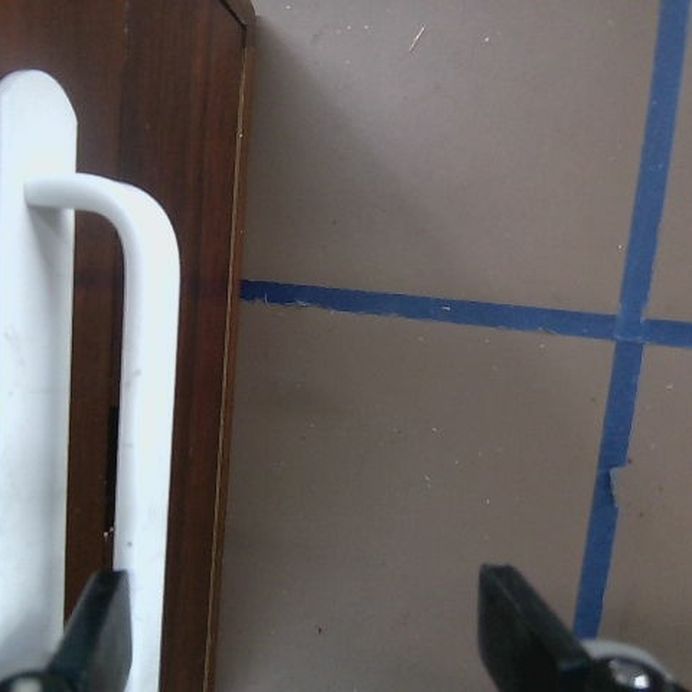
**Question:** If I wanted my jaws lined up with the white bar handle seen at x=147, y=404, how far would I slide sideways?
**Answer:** It's 0.033 meters left.

